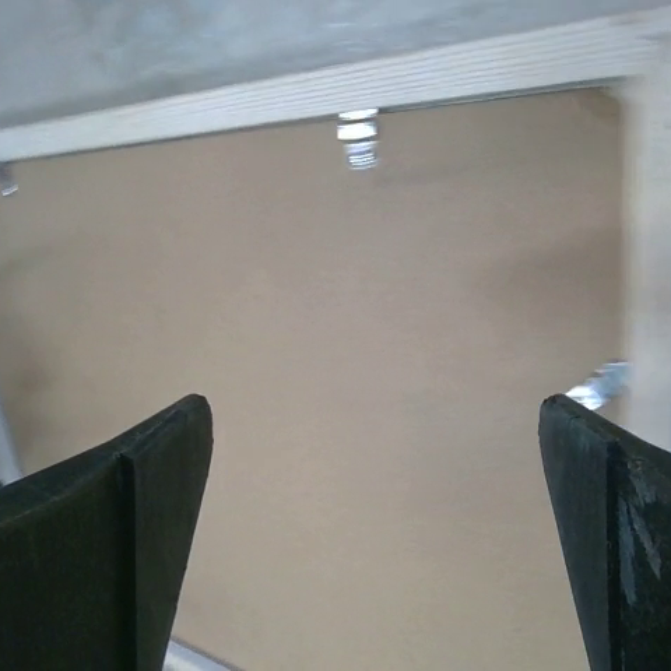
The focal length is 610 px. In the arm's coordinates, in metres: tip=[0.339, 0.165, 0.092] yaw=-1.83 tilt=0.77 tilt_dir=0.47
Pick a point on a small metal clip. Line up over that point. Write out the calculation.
Small metal clip: at (6, 181)
Going straight down, the gripper lands at: (505, 320)
Error right in the image: about -0.305 m
Error up in the image: about 0.036 m
Image right, in the arm's axes = (cos(yaw), sin(yaw)) = (cos(-1.83), sin(-1.83)) = (-0.256, -0.967)
Image up, in the arm's axes = (-sin(yaw), cos(yaw)) = (0.967, -0.256)
Move = error right * image right + error up * image up = -0.305 * (-0.256, -0.967) + 0.036 * (0.967, -0.256) = (0.113, 0.286) m
Goal = tip + move = (0.339, 0.165) + (0.113, 0.286) = (0.452, 0.451) m
Length of the move = sqrt(0.113^2 + 0.286^2) = 0.308 m
Lined up before the move (within 0.02 m)? 0.308 >= 0.02, so no
